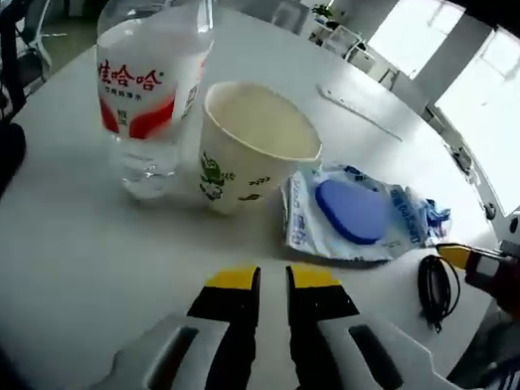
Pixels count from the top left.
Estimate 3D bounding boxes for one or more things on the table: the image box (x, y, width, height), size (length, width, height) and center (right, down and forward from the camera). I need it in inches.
1. white paper cup: [199, 83, 123, 131]; [2.7, 2.4, 3.2]; [-0.5, -0.9, 5.7] in

